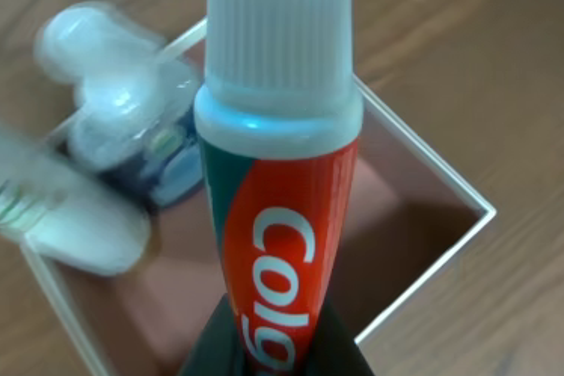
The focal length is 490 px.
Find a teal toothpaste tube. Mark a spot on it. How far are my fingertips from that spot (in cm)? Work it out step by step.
Where the fingertips would meet: pixel (259, 316), depth ≈ 9.5 cm
Teal toothpaste tube: pixel (279, 95), depth ≈ 5.8 cm
Forward = object depth - fingertip depth = 5.8 - 9.5 = -3.7 cm
Right of the fingertips ≈ 0.3 cm
Down from the fingertips ≈ -3.9 cm
Distance = √(forward² + right² + down²) = √((-3.7)² + 0.3² + (-3.9)²) = 5.4 cm
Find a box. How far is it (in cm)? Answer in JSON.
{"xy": [134, 316], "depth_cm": 32.0}
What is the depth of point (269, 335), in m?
0.069
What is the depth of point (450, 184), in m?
0.240
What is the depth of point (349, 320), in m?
0.299
